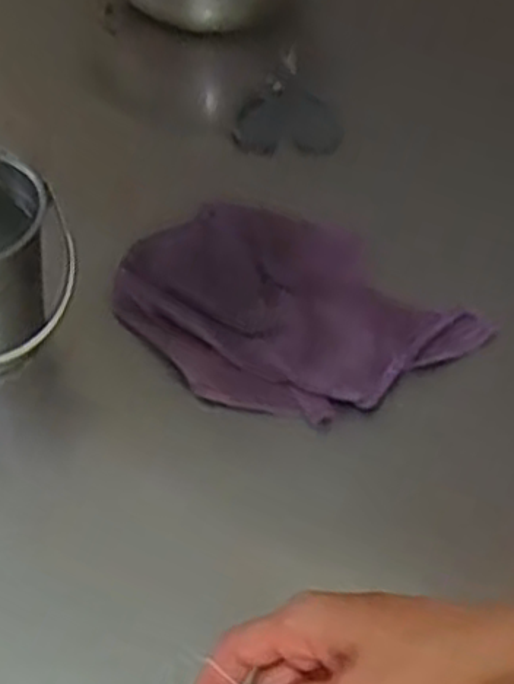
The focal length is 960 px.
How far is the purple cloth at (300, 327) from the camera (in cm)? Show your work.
Endpoints: (113, 286), (490, 334)
True size ≈ 31.3 cm
Apparent size = sqrt((490 - 113)^2 + (334 - 286)^2) = 380 px
Distance = focal length * true size / apparent size = 960 * 31.3 / 380 = 79.1 cm
